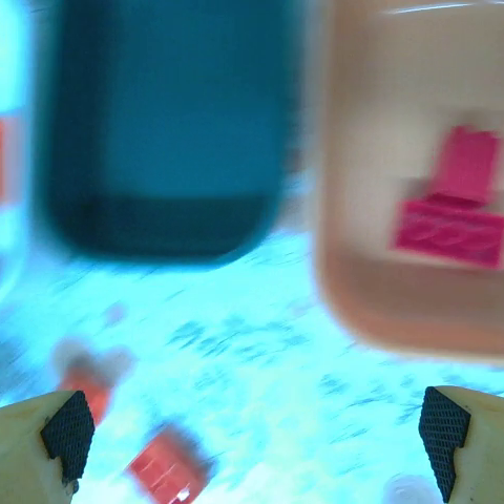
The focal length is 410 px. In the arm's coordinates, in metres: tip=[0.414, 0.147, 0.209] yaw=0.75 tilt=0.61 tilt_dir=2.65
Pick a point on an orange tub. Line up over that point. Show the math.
Orange tub: at (415, 68)
Spot straight below the gripper: (316, 339)
Gap right in the picture ≈ 0.074 m
Gap up in the picture ≈ 0.181 m
Picture right, in the arm's axes = (cos(yaw), sin(yaw)) = (cos(0.75), sin(0.75)) = (0.732, 0.682)
Picture up, in the arm's axes = (-sin(yaw), cos(yaw)) = (-0.682, 0.732)
Move = gap right * picture right + gap up * picture up = 0.074 * (0.732, 0.682) + 0.181 * (-0.682, 0.732) = (-0.069, 0.183) m
New position = tip + move = (0.414, 0.147) + (-0.069, 0.183) = (0.345, 0.330) m
Length of the move = sqrt((-0.069)^2 + 0.183^2) = 0.196 m
Lined up already (within 0.02 m)? 0.196 >= 0.02, so no
